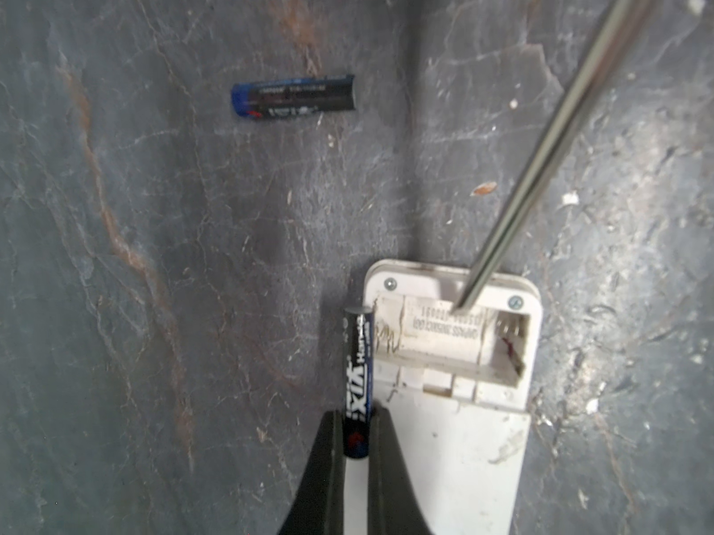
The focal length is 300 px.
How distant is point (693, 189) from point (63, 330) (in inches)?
10.02

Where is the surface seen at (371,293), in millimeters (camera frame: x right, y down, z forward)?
(5, 8, 97)

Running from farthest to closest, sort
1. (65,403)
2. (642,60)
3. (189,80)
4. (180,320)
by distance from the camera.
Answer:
(65,403) > (180,320) > (189,80) > (642,60)

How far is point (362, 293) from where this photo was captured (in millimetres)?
112

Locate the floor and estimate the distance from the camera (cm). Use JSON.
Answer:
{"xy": [107, 278], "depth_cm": 13.7}

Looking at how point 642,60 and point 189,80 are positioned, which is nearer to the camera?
point 642,60

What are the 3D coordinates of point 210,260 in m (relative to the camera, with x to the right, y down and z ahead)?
(-0.061, -0.003, 0.123)

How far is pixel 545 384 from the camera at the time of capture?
0.104 m

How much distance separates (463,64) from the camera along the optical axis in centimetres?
9.1

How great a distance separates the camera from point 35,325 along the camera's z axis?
0.500 feet

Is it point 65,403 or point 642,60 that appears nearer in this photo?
point 642,60

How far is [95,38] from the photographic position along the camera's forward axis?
0.116 meters

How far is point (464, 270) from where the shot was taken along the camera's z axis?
0.102 meters

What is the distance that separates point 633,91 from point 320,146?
0.306 ft

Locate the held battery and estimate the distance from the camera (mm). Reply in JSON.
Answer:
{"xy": [356, 365], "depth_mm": 94}

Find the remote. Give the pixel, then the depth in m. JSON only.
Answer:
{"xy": [454, 444], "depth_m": 0.098}

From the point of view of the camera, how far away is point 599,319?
0.315ft

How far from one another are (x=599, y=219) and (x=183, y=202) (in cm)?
14.8

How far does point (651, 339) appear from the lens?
0.094m
